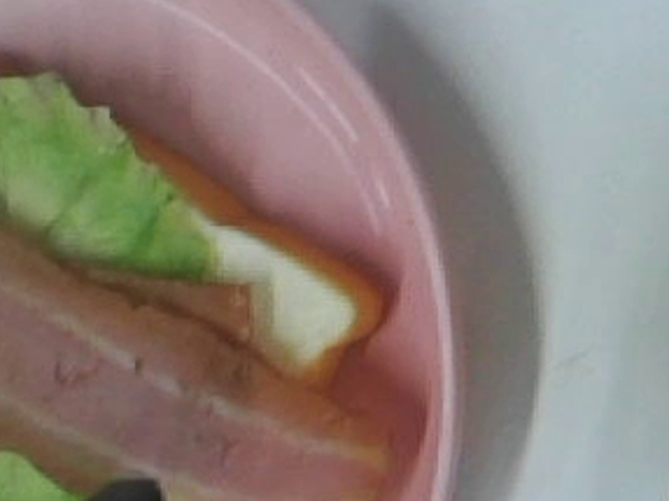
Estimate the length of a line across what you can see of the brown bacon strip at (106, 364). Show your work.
True size ≈ 4.3 cm
Opposite edges: (50, 475), (137, 305)
Apparent size = √((137 - 50)² + (475 - 305)²) = 191 px
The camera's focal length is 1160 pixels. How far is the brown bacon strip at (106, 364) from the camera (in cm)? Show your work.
Depth = focal length × true size / apparent size = 1160 × 4.3 / 191 = 26.1 cm
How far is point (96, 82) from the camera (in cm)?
28.0
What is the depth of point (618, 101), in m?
0.263
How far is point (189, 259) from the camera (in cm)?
25.3
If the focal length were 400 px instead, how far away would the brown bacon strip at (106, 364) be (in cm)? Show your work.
Depth = focal length × true size / apparent size = 400 × 4.3 / 191 = 9.0 cm
